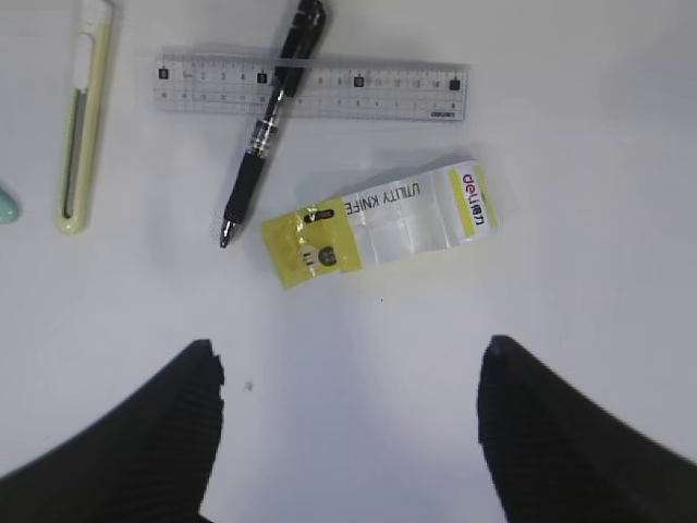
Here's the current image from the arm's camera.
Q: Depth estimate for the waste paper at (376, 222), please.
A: 0.267 m
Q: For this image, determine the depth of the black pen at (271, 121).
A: 0.283 m
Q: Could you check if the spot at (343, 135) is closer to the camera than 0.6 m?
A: yes
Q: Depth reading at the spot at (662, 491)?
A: 0.064 m
